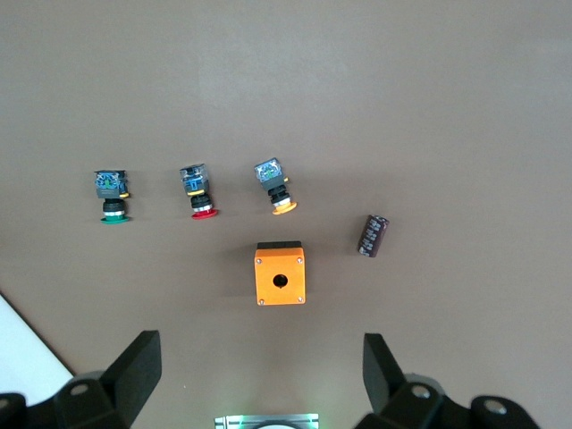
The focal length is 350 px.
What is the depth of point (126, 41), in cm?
47.1
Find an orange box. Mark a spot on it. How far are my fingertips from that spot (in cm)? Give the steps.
Where the fingertips would meet: at (265, 341), depth ~ 16.4 cm
Orange box: at (279, 259), depth ~ 50.2 cm
Ahead = object depth - fingertip depth = 50.2 - 16.4 = 33.8 cm
Right of the fingertips ~ -0.2 cm
Down from the fingertips ~ 0.4 cm
Distance = sqrt(ahead**2 + right**2 + down**2) = sqrt(33.8**2 + (-0.2)**2 + 0.4**2) = 33.8 cm
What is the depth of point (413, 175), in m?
0.53
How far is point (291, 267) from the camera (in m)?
0.51
